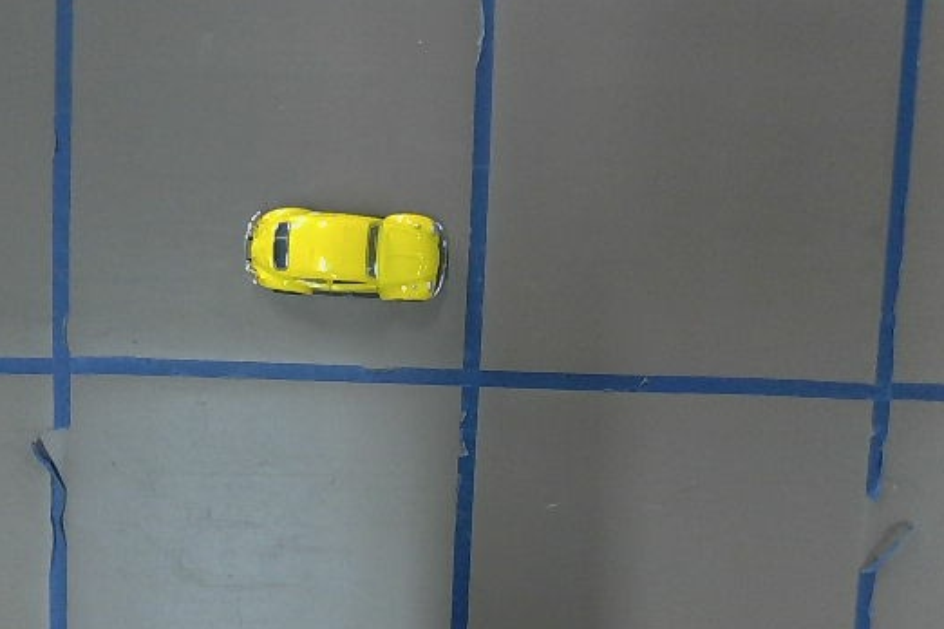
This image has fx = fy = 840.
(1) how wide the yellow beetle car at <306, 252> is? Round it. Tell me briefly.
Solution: The yellow beetle car at <306, 252> measures 4 cm across.
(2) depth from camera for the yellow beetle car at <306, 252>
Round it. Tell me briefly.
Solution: The yellow beetle car at <306, 252> has a depth from the camera of 45 cm.
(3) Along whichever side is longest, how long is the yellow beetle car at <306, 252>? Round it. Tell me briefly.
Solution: The span of the yellow beetle car at <306, 252> along its longest direction is 11 cm.
